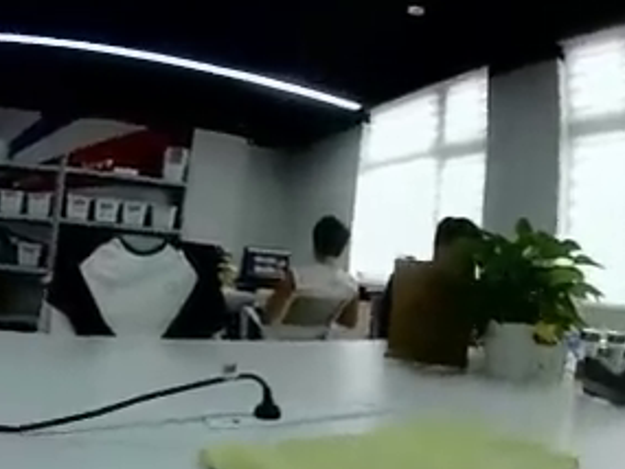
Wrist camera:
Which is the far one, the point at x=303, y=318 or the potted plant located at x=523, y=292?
the point at x=303, y=318
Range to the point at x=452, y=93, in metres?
3.688 metres
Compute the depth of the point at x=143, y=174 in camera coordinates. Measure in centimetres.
511.1 centimetres
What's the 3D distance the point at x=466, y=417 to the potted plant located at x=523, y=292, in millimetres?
416 millimetres
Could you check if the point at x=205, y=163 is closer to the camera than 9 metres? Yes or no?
yes
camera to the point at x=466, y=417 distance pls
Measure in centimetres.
63.4 centimetres
